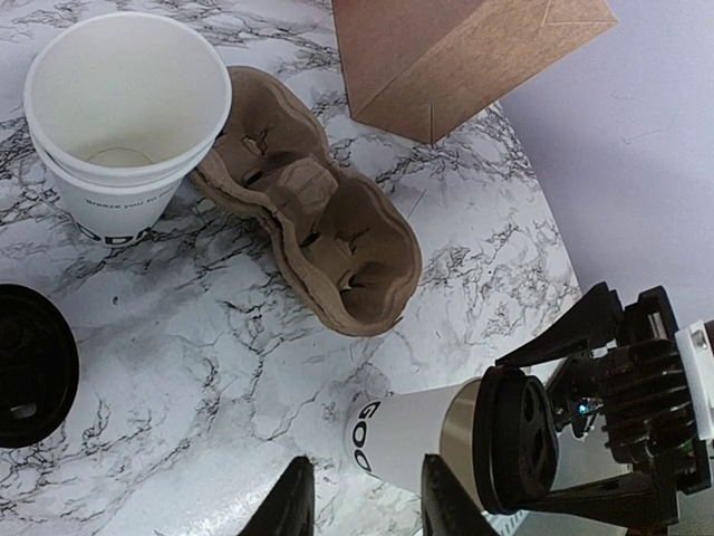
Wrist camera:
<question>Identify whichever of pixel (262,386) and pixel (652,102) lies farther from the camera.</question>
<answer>pixel (652,102)</answer>
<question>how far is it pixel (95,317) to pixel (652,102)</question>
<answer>approximately 31.0 inches</answer>
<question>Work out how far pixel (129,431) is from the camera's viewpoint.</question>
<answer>approximately 7.3 inches</answer>
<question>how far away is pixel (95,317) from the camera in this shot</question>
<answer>approximately 7.5 inches</answer>
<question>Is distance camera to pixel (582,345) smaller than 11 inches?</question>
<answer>yes</answer>
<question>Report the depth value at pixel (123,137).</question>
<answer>approximately 7.7 inches</answer>
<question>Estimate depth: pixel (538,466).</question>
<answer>approximately 7.0 inches</answer>
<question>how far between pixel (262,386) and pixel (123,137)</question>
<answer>approximately 7.5 inches</answer>
